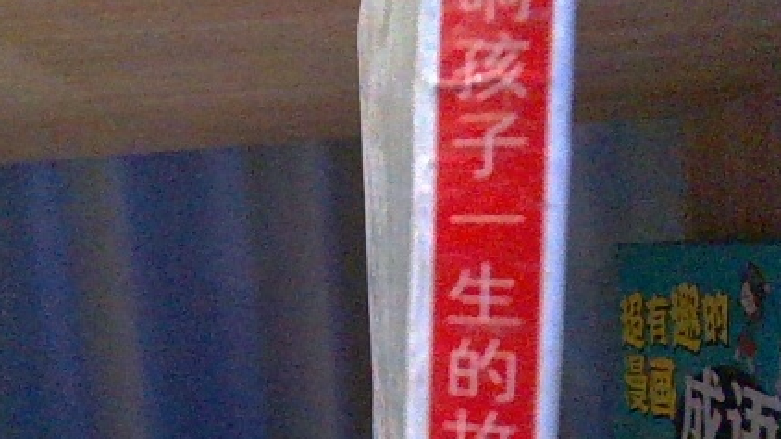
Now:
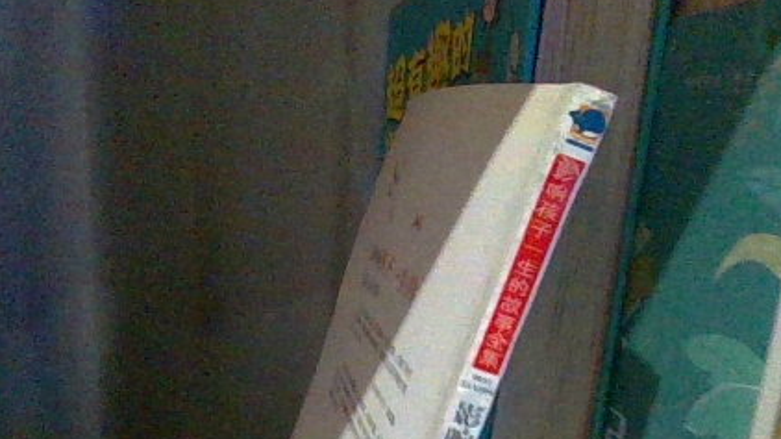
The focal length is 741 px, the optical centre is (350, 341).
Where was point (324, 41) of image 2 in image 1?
hidden
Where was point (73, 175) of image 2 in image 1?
[319, 380]
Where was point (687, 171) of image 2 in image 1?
out of view
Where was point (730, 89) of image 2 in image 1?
out of view
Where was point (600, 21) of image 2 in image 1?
out of view
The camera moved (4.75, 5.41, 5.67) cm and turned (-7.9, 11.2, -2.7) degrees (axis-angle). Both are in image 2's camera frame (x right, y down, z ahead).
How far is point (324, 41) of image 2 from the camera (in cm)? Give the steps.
Match in image 1: hidden, so can't triangulate
Depth by eye ≈ 46.7 cm
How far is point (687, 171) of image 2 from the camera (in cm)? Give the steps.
Match in image 1: out of view, so can't triangulate
Depth by eye ≈ 18.7 cm
